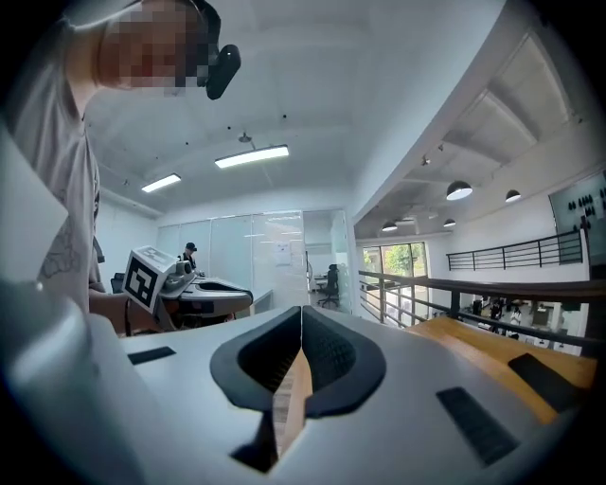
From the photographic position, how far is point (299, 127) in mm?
2197

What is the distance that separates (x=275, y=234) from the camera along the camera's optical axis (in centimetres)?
288.9

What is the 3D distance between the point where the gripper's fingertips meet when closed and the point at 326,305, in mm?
3875

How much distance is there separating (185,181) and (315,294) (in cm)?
480.9

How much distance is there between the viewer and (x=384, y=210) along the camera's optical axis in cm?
489.6

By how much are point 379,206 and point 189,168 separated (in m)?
5.963

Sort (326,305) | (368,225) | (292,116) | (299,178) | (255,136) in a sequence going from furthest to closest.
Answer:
(368,225) → (326,305) → (299,178) → (255,136) → (292,116)

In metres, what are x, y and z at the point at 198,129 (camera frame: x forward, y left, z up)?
(1.913, 1.973, 2.067)

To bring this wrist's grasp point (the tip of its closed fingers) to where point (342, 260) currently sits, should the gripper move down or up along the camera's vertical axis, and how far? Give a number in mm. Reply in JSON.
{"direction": "down", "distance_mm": 382}

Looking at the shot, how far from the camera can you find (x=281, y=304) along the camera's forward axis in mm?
2672

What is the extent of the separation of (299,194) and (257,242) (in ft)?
4.439

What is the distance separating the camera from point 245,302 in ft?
0.639

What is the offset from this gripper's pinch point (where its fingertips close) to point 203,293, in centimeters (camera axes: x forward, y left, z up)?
(7.3, 14.2, -2.6)

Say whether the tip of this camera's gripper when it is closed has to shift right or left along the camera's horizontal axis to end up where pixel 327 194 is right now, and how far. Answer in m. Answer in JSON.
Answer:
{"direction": "right", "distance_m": 0.496}

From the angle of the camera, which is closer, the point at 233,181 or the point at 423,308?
the point at 233,181

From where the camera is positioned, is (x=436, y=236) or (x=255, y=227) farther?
(x=436, y=236)

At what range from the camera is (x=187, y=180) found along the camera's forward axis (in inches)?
121.65

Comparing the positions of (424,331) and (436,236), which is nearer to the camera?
(424,331)

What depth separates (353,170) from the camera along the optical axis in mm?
2534

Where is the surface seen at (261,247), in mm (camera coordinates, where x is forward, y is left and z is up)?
(2873, 865, -166)

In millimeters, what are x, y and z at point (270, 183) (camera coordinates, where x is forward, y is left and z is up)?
(3033, 749, 1260)

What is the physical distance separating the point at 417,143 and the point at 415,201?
4941 millimetres

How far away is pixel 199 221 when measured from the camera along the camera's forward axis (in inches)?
120.37

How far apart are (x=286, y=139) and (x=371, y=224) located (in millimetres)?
4032

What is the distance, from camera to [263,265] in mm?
2816

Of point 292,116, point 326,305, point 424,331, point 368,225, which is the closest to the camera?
point 424,331

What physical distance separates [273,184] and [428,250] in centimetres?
672.1
